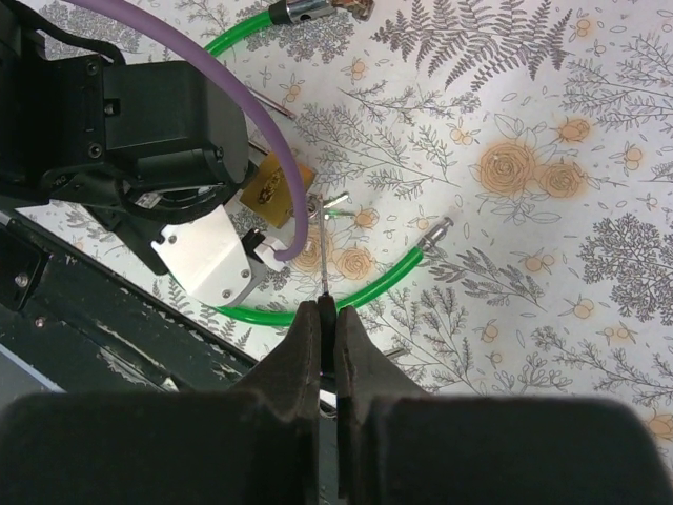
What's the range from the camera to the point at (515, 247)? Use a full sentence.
Seen from the camera, the point at (515, 247) lies at a depth of 349 millimetres.
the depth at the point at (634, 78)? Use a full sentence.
Seen from the camera, the point at (634, 78) lies at a depth of 337 millimetres.
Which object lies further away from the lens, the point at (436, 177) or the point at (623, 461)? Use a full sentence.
Between the point at (623, 461) and the point at (436, 177), the one that lies farther from the camera is the point at (436, 177).
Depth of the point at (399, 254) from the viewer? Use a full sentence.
The point at (399, 254) sits 373 millimetres from the camera.
